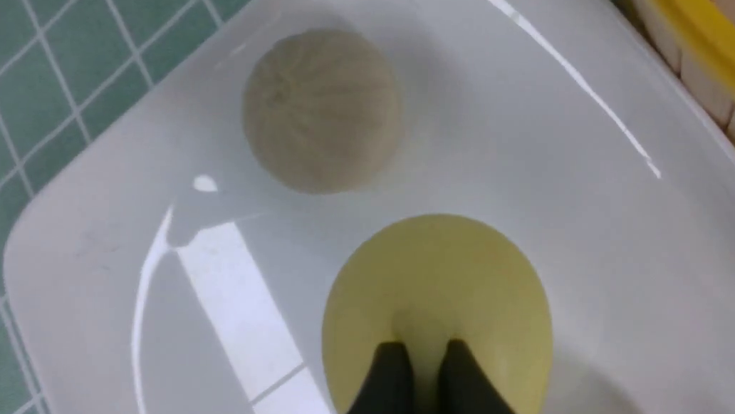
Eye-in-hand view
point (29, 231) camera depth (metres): 0.27
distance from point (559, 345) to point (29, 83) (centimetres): 27
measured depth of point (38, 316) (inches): 11
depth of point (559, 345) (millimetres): 189
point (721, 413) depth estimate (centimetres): 16
